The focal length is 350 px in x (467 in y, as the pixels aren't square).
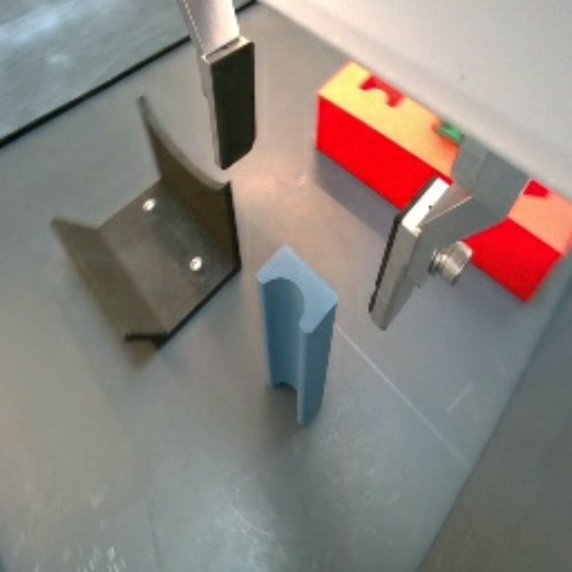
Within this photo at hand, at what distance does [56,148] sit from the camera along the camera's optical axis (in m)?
0.39

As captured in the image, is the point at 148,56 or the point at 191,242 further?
the point at 148,56

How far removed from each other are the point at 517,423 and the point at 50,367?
0.34 meters

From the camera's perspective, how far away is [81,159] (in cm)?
38.0

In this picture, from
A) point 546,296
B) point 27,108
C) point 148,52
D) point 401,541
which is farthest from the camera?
point 148,52

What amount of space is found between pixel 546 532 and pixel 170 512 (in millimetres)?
213

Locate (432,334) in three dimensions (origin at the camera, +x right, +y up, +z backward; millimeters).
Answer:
(122, -27, -278)

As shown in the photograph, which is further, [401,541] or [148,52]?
[148,52]

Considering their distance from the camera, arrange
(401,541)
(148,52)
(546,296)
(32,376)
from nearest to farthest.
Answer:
(401,541) → (32,376) → (546,296) → (148,52)

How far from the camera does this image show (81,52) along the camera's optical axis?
423 mm

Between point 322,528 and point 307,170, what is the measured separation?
251 mm

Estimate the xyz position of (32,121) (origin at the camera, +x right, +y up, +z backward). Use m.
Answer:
(-0.287, 0.146, -0.403)

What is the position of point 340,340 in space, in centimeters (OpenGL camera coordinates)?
(4.9, -3.1, -27.7)

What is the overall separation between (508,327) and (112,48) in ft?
1.63

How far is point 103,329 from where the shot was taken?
286 millimetres

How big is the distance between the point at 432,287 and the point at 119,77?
420 millimetres

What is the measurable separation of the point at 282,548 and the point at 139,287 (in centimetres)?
18.9

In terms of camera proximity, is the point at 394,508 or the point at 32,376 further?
the point at 32,376

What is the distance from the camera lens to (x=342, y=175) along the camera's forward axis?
360 millimetres

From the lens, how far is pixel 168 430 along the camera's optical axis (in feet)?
0.82

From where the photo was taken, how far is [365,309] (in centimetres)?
28.9

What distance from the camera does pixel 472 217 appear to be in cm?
9.1

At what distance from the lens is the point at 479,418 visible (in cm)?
24.8
